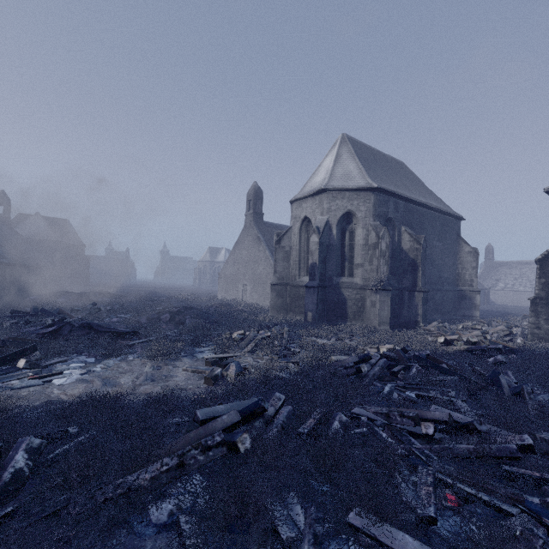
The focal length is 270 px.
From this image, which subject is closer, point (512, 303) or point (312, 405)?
point (312, 405)

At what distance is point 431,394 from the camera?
19.6ft

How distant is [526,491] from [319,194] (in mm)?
14091

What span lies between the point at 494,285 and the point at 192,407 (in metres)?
68.5

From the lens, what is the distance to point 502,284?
54.7m

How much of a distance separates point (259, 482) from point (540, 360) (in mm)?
10698

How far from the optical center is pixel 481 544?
2.33 m

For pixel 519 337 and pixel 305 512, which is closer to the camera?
pixel 305 512

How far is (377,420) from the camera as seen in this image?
4.60m

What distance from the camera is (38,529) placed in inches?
96.4

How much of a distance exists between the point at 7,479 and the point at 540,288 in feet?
58.7

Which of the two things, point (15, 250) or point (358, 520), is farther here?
point (15, 250)

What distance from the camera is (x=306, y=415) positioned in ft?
14.8

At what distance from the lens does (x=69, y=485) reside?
2.93 m

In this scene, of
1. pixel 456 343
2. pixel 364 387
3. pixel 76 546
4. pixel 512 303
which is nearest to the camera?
pixel 76 546

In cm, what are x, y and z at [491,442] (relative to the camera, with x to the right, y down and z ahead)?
(283, 219, 359)

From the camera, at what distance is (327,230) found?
14.9 metres

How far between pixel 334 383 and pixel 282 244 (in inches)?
478

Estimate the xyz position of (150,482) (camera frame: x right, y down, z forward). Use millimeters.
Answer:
(-1323, 2220, 2930)

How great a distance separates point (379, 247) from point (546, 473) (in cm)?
1114

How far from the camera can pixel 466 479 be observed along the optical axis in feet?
10.8

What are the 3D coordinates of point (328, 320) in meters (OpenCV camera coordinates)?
(2.90, 2.48, 14.84)

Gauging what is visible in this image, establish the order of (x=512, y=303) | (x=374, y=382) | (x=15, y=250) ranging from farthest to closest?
1. (x=512, y=303)
2. (x=15, y=250)
3. (x=374, y=382)
